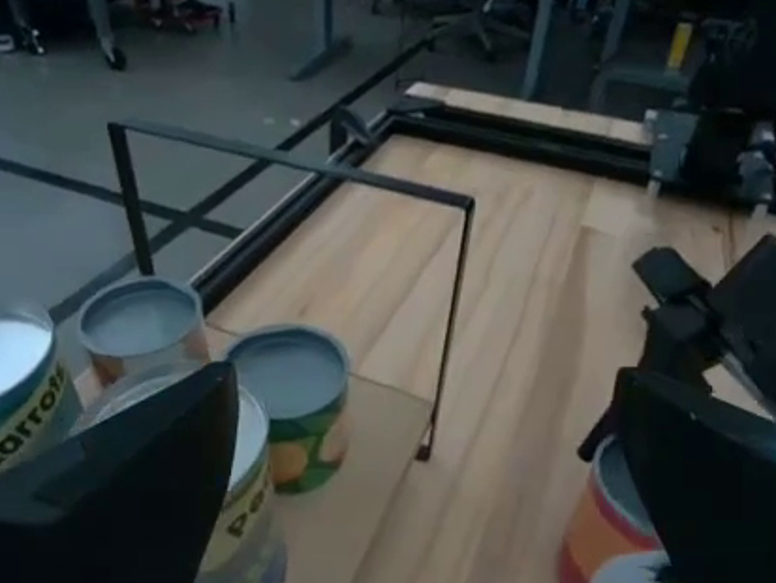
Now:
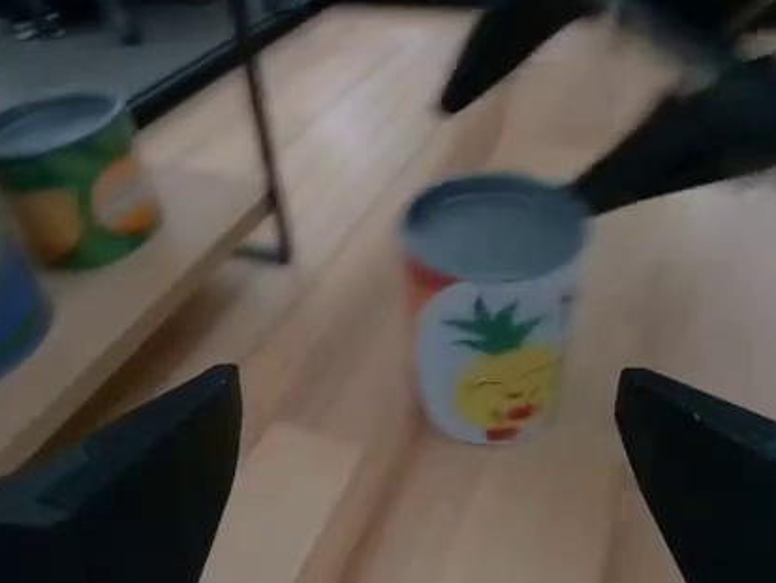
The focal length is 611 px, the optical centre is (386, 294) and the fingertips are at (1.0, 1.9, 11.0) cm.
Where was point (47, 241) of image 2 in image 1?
[278, 474]
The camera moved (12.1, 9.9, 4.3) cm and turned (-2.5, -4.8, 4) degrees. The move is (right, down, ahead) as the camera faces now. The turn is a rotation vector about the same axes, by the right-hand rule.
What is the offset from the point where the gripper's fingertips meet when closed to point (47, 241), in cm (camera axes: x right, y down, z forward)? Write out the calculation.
Same point in image 1: (278, 474)
Lens distortion: small
Corrected for the turn = (278, 474) rotated by (2.5, 4.8, -4) degrees = (343, 449)
Shift in x = 343 - 47 = 296 px
Pixels from centre = 343 - 386 = -43 px
Depth = (focal length * move right - pixels from centre * move ahead) / shift = (611 * 12.1 - (-43) * 4.3) / 296 = (7393.1 - (-184.9)) / 296 = 7578 / 296 = 25.6 cm
Right of the camera = (x - centre x) * depth / focal length = (47 - 386) * 25.6 / 611 = -14.2 cm
Down from the camera = (y - centre y) * depth / focal length = (241 - 294) * 25.6 / 611 = -2.2 cm
Offset = (right, down, depth) - fingertips = (-14.2, -2.2, 25.6) - (1.0, 1.9, 11.0) = (-15.2, -4.1, 14.6) cm
Would closing now pinch that exact spot? no
